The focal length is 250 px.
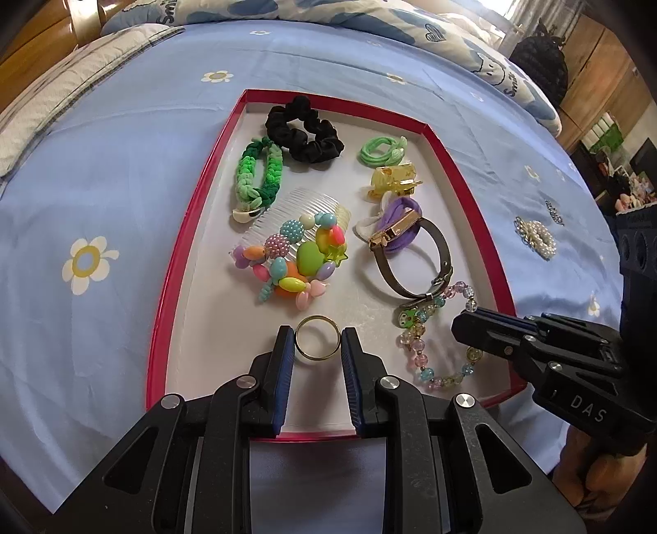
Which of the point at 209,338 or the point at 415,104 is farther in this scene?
the point at 415,104

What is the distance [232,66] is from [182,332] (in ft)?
1.277

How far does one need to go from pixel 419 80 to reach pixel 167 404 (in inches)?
24.01

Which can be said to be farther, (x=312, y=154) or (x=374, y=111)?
(x=374, y=111)

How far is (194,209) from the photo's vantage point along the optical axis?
13.0cm

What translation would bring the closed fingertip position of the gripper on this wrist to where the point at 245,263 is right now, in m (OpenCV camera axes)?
(-0.038, -0.038, 0.001)

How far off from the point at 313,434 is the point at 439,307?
0.114 m

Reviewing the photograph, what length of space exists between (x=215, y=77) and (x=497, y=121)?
61.4 centimetres

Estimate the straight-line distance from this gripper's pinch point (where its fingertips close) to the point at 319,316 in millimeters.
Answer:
12

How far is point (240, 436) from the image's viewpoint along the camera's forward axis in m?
0.056

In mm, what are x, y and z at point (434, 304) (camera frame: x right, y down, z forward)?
(78, 22, 154)

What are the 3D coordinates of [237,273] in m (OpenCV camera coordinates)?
(-0.045, 0.002, 0.139)

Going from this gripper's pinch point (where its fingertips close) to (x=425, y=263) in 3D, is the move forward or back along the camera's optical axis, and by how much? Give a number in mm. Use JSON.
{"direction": "forward", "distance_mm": 42}

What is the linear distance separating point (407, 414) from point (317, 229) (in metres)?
0.106

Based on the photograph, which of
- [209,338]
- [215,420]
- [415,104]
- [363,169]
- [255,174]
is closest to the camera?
[215,420]

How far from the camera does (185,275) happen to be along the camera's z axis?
0.418 feet

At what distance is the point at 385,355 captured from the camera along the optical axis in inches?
5.30

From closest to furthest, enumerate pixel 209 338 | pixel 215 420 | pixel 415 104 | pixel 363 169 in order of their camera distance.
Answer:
pixel 215 420, pixel 209 338, pixel 363 169, pixel 415 104

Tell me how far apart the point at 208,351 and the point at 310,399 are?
0.057 m

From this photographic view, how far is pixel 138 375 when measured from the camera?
0.325 feet

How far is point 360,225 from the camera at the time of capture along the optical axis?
0.174 meters

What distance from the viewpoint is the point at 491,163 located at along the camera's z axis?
295 mm

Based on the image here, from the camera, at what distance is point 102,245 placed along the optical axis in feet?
0.412

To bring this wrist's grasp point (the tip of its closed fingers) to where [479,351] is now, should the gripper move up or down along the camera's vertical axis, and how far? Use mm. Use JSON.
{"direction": "down", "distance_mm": 19}

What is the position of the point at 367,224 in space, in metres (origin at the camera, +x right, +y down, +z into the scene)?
(0.036, -0.033, 0.176)

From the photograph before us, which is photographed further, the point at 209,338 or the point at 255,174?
the point at 255,174

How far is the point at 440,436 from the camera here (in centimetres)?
6.3
